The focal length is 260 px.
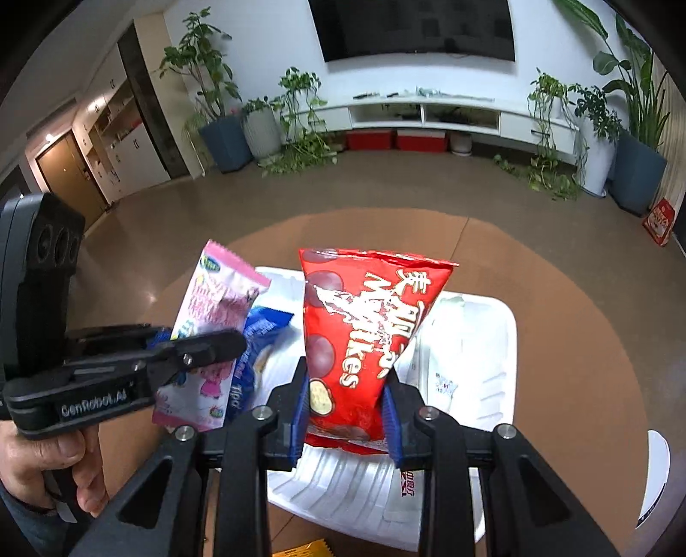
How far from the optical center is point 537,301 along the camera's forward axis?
0.749ft

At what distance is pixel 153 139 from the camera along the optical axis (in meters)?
2.122

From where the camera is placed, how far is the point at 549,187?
3.850ft

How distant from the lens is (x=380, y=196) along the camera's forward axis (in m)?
1.380

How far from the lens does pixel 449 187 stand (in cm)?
133.2

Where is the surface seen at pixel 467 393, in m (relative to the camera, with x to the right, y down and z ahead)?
(0.096, 0.075, 0.178)

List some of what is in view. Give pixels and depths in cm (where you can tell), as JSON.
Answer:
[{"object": "red chocolate ball bag", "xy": [365, 334], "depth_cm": 9.9}, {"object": "orange wrapper", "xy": [304, 548]}, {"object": "pink snack packet", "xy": [214, 308]}]

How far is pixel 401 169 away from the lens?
1.558 meters

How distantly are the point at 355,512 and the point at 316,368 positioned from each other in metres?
0.124

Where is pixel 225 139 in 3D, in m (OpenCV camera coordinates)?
(-1.037, -1.388, 1.840)

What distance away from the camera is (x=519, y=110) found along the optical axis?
1.036 meters

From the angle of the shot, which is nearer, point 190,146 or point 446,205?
point 446,205

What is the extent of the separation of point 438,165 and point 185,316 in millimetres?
1805

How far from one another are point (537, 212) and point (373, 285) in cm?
147.9

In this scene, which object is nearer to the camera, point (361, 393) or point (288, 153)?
point (361, 393)

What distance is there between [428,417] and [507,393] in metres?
0.132

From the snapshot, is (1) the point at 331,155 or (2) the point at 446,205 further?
(1) the point at 331,155

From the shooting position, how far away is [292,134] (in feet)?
5.878
